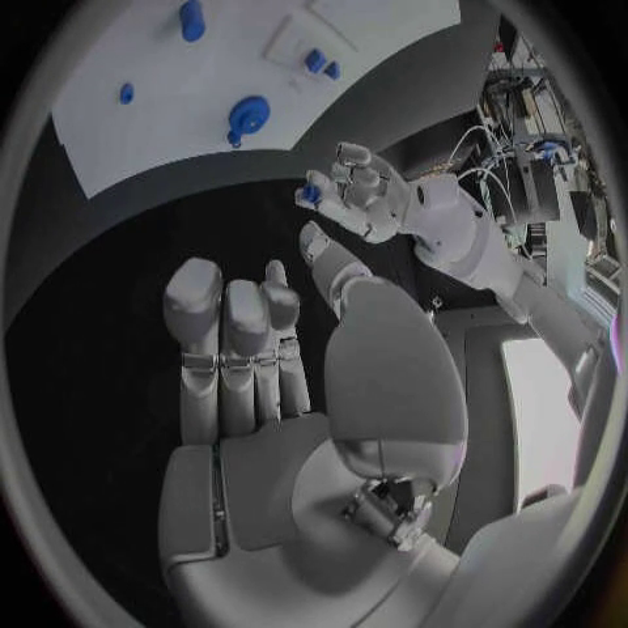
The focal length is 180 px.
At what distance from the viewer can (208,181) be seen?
30.0cm

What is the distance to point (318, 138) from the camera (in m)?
0.346

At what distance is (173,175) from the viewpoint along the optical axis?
0.704 ft

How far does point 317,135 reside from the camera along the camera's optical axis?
1.091 feet

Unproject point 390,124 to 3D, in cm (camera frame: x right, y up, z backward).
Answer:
(23.3, 42.7, -35.9)

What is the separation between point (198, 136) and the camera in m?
0.175

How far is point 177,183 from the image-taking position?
0.239 metres

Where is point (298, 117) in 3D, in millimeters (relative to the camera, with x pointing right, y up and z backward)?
(-17, 285, -244)

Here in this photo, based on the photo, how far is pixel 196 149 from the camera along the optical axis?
0.649 ft

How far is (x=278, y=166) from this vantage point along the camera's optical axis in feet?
1.338

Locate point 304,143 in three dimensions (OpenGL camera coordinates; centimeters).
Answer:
(-0.9, 32.4, -34.6)

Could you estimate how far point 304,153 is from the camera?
1.305ft
